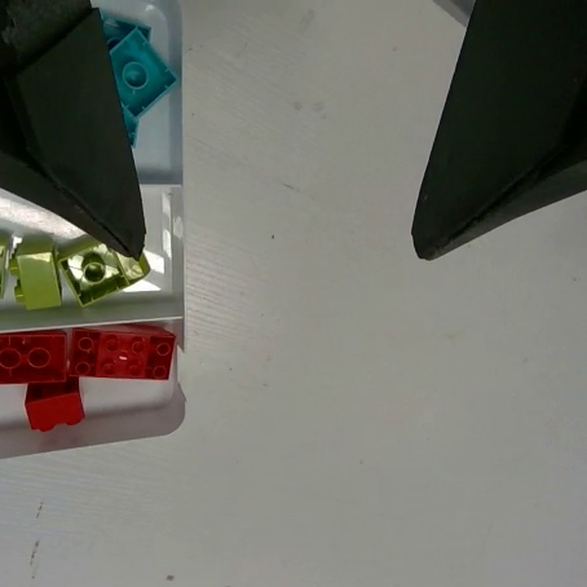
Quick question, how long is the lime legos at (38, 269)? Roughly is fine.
0.04 m
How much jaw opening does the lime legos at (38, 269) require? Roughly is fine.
0.02 m
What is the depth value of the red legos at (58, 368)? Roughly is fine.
0.31 m
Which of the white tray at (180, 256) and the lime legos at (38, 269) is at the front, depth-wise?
the lime legos
